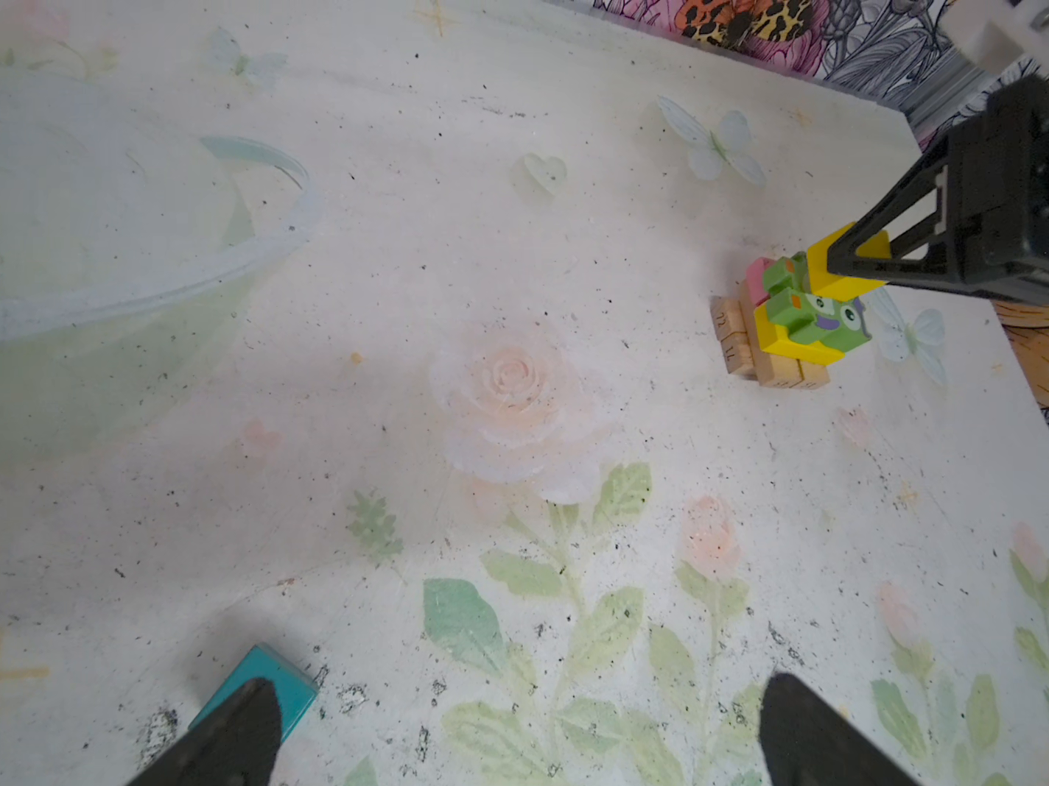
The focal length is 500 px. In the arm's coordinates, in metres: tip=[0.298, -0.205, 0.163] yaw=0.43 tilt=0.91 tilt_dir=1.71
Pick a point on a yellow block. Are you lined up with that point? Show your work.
Yellow block: pixel (782, 340)
Where the gripper would land if lowered vertically: (403, 674)
Gap right in the picture ≈ 0.220 m
Gap up in the picture ≈ 0.181 m
Picture right, in the arm's axes = (cos(yaw), sin(yaw)) = (cos(0.43), sin(0.43)) = (0.909, 0.417)
Picture up, in the arm's axes = (-sin(yaw), cos(yaw)) = (-0.417, 0.909)
Move = gap right × picture right + gap up × picture up = 0.220 × (0.909, 0.417) + 0.181 × (-0.417, 0.909) = (0.125, 0.256) m
Goal = tip + move = (0.298, -0.205) + (0.125, 0.256) = (0.423, 0.051) m
Distance to move = √(0.125² + 0.256²) = 0.285 m
Lined up (within 0.02 m)? 0.285 ≥ 0.02, so no
